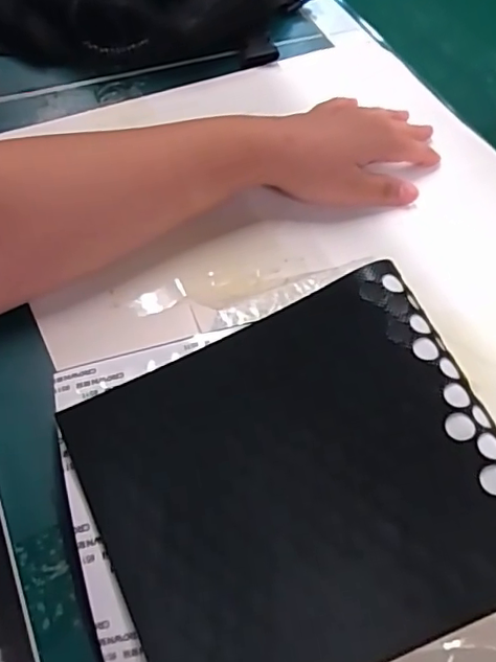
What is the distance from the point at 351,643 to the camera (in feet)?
0.735

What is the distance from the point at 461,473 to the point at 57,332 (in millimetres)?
212

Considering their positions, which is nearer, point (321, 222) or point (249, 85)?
point (321, 222)

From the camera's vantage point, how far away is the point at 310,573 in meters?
0.233

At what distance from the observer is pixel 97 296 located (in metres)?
0.331

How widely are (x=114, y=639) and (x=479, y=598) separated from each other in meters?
0.138

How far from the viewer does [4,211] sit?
28.2 centimetres

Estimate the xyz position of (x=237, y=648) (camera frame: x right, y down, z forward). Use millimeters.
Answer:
(-5, 117, 228)

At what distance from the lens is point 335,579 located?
9.11 inches

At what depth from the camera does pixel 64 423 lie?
25.0 cm

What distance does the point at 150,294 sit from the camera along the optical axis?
33.8cm

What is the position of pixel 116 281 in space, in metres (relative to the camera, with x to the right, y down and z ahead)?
(-0.077, -0.029, 0.334)

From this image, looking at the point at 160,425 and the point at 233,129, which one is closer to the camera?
the point at 160,425

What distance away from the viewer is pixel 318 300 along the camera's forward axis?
10.43 inches

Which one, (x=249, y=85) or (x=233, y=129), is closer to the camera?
(x=233, y=129)

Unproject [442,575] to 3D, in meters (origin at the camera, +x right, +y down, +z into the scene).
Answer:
(0.068, 0.086, 0.224)

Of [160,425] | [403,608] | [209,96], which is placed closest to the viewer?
[403,608]

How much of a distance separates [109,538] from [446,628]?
0.421 feet

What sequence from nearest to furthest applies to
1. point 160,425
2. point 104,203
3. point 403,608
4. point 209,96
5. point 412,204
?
point 403,608
point 160,425
point 104,203
point 412,204
point 209,96

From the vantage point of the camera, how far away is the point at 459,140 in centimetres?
43.3

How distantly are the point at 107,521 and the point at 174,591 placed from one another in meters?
0.038

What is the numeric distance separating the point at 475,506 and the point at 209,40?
384mm

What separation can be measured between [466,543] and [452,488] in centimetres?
1.9
